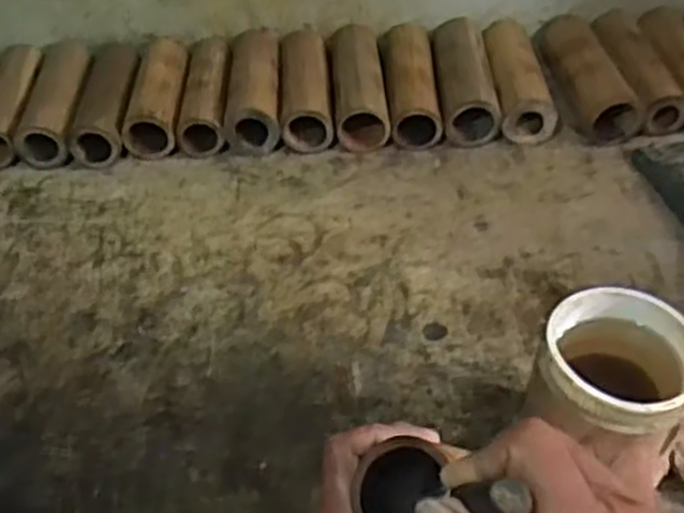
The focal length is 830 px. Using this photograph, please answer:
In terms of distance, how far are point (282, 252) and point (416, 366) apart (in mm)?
179

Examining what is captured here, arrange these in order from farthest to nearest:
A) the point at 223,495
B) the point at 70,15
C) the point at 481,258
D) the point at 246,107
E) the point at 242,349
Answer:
1. the point at 70,15
2. the point at 246,107
3. the point at 481,258
4. the point at 242,349
5. the point at 223,495

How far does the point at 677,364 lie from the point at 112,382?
1.383 ft

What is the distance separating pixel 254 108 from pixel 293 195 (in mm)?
101

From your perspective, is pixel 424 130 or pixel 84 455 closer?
pixel 84 455

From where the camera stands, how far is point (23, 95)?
89.0 centimetres

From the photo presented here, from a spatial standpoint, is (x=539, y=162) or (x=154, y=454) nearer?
(x=154, y=454)

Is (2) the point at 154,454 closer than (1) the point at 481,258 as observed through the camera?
Yes

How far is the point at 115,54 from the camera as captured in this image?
37.95 inches

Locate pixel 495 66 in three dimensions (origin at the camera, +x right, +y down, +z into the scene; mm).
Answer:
(165, -205, 911)

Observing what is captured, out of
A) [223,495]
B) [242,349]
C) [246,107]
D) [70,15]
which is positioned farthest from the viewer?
[70,15]

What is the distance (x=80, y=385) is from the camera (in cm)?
66.2

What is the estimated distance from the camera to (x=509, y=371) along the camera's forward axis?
656mm

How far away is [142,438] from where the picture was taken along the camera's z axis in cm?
62.6

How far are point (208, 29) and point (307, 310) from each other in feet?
1.37

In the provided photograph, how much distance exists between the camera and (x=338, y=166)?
86.4 cm

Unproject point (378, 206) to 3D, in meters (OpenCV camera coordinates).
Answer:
(0.035, -0.049, 0.815)

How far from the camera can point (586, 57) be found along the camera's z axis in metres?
0.91

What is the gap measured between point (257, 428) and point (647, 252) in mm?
392

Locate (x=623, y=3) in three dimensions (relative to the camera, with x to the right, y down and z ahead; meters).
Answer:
(0.321, -0.289, 0.977)

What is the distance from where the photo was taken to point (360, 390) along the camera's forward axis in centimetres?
64.9

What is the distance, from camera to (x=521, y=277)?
734 millimetres
